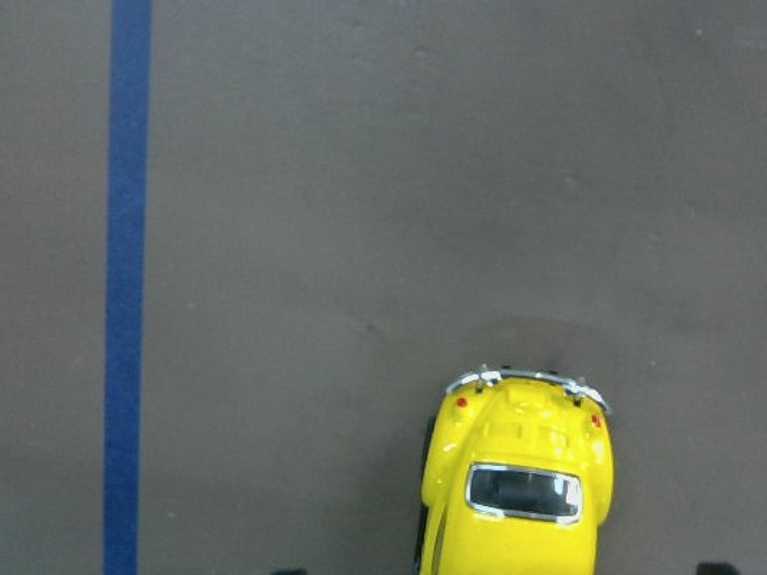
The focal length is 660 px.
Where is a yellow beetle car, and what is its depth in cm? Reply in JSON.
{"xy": [521, 465], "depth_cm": 15.2}
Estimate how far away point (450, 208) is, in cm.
17.0
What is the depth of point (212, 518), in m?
0.189
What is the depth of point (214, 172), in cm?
17.1
